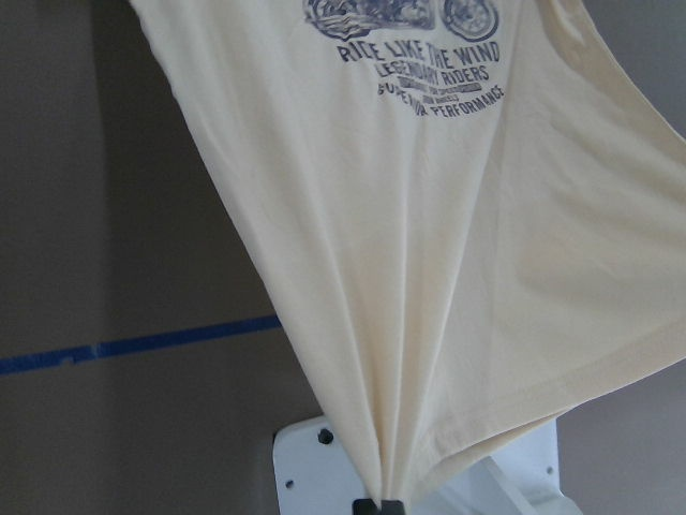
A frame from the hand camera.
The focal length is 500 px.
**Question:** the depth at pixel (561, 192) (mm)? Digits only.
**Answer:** 365

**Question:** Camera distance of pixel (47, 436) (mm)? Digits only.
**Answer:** 306

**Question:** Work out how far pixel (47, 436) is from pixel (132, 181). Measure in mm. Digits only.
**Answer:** 167

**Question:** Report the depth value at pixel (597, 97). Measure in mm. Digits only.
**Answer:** 395

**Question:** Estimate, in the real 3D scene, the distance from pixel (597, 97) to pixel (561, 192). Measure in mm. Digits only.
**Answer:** 95

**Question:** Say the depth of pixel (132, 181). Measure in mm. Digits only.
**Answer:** 323

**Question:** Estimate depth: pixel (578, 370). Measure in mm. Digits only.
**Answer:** 317

